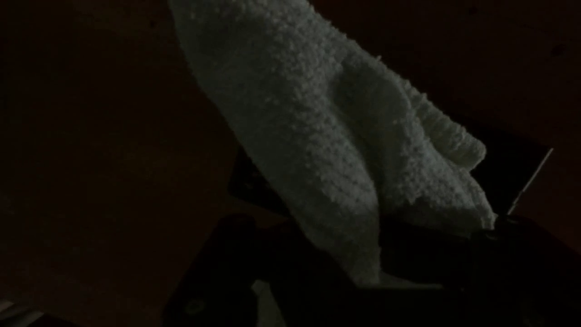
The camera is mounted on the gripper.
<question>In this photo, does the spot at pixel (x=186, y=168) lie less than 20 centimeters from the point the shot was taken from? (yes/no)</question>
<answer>no</answer>
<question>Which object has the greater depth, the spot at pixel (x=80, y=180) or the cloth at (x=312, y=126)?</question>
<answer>the spot at pixel (x=80, y=180)</answer>
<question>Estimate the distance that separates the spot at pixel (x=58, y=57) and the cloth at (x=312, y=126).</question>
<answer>30.8 centimeters</answer>
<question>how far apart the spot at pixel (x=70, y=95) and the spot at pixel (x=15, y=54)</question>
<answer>6.1 centimeters</answer>
